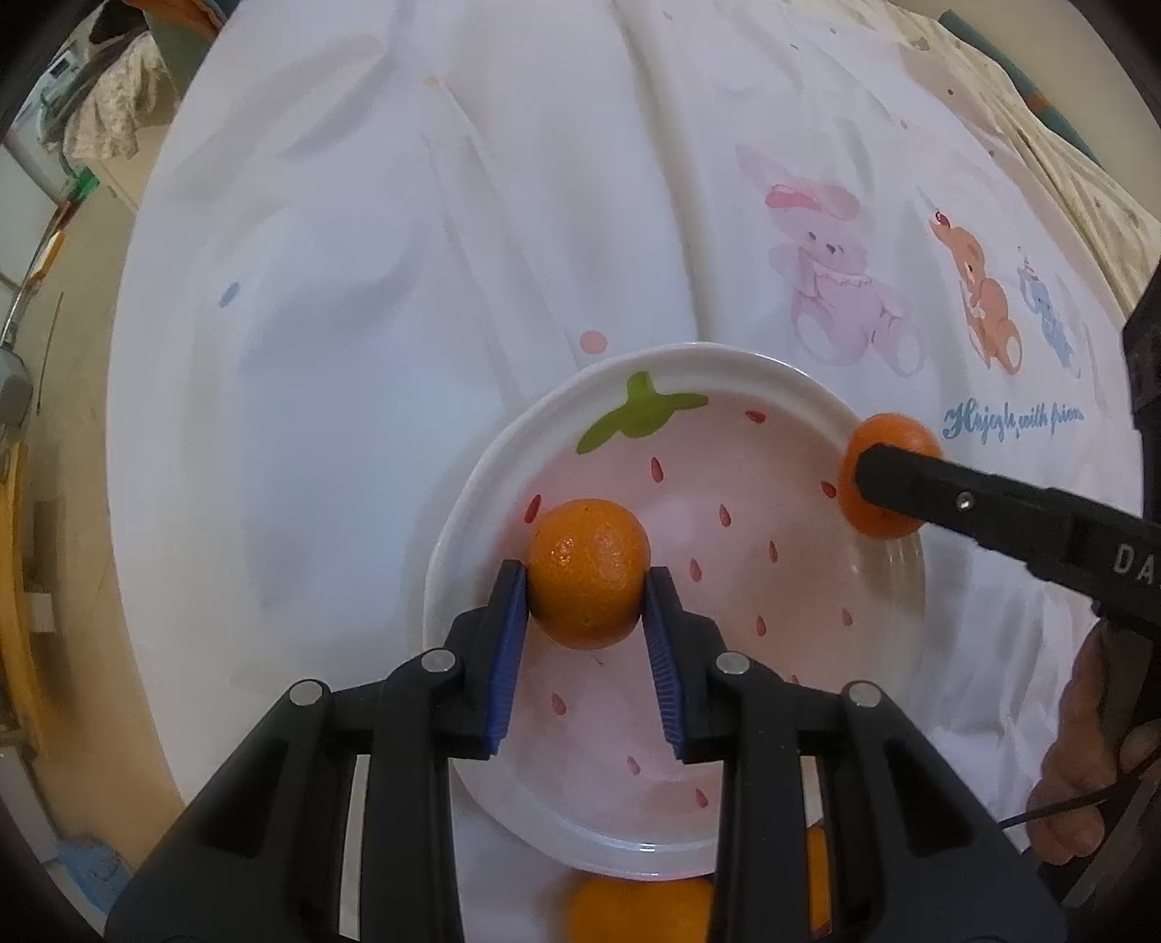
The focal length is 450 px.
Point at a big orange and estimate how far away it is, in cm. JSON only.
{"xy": [590, 548], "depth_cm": 11.1}
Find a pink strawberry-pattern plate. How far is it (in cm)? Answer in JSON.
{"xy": [723, 447], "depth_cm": 16.4}
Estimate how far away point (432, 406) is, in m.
0.145
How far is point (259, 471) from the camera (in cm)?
11.1
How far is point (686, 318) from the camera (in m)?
0.175
